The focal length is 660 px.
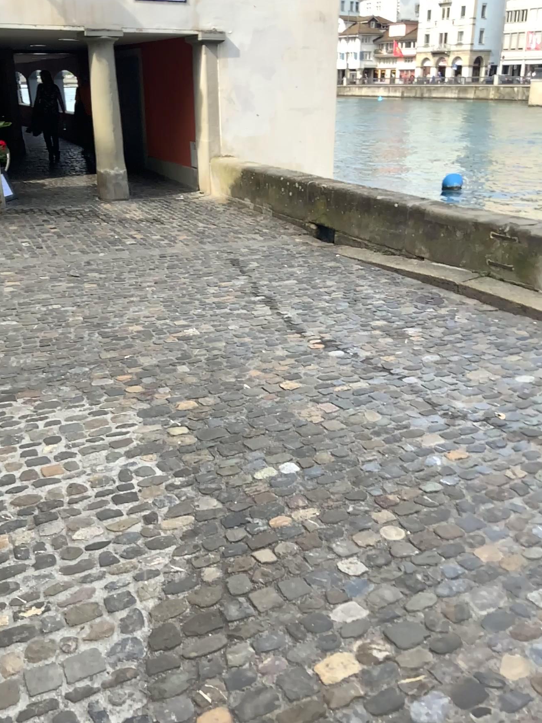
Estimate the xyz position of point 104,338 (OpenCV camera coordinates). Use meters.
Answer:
(-1.04, -0.14, 4.12)

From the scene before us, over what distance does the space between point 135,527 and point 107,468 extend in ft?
1.41

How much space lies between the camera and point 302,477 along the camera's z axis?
273 centimetres

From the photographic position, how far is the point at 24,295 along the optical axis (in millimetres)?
4919

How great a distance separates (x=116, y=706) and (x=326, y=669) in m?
0.56

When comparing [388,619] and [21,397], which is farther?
[21,397]

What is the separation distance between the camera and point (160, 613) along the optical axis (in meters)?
2.01

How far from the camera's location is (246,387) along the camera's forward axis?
3.53 meters

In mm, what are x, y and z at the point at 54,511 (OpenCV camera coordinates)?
(-801, 557, 2451)

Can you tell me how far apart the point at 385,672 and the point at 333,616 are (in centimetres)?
24

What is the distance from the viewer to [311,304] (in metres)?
4.97

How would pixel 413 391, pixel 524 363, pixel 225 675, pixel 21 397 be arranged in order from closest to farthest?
pixel 225 675 → pixel 21 397 → pixel 413 391 → pixel 524 363

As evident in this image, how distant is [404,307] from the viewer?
16.2 feet

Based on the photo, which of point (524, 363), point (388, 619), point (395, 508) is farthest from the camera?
point (524, 363)

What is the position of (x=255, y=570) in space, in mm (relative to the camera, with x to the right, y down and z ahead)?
(-50, 691, 2197)

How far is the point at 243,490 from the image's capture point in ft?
8.65

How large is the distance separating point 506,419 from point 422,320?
153cm

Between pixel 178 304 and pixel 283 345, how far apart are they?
41.7 inches

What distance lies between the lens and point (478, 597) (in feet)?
6.87

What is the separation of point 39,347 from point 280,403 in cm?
158

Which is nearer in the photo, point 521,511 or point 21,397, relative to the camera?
point 521,511

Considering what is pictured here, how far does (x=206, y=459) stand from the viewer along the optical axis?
2.84 metres

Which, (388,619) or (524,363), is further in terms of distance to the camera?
(524,363)
